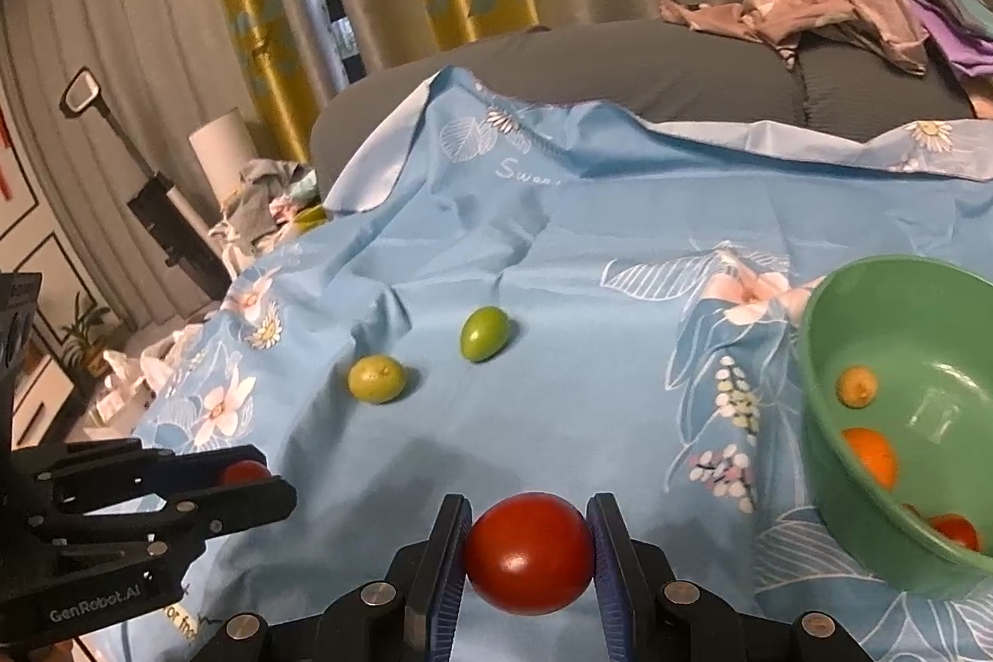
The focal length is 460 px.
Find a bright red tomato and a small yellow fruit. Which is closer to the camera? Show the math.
Bright red tomato: pixel (527, 556), depth: about 9.7 cm
Small yellow fruit: pixel (377, 377), depth: about 31.7 cm
Comparison: 9.7 < 31.7
Closer to the camera: bright red tomato
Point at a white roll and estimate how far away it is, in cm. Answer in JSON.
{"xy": [224, 147], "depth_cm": 87.8}
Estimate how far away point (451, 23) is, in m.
0.791
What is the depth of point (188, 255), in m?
1.100
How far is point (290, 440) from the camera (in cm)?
28.5
